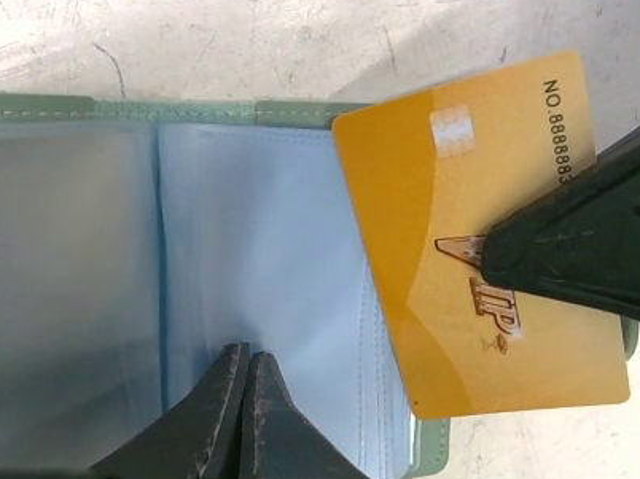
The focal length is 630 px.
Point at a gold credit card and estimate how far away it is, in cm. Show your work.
Position in the image: (448, 158)
Edge pixels: (455, 83), (503, 409)
Size in pixels = √((503 - 455)² + (409 - 83)²) = 330 px
True size ≈ 8.1 cm
Depth = focal length · true size / size in pixels = 630 · 8.1 / 330 = 15.5 cm
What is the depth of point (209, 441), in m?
0.089
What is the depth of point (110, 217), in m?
0.137
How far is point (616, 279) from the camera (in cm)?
13.0
